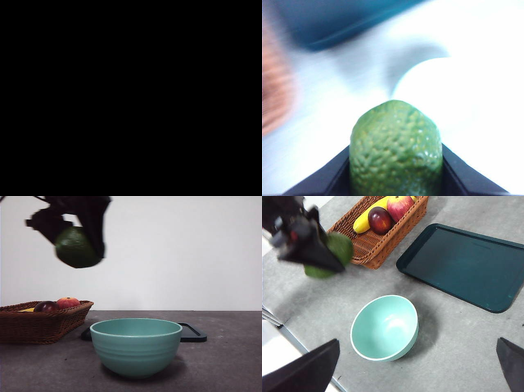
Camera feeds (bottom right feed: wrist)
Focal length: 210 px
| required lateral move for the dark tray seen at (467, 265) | Right. |
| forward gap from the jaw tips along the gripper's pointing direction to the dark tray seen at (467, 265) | 33 centimetres. |
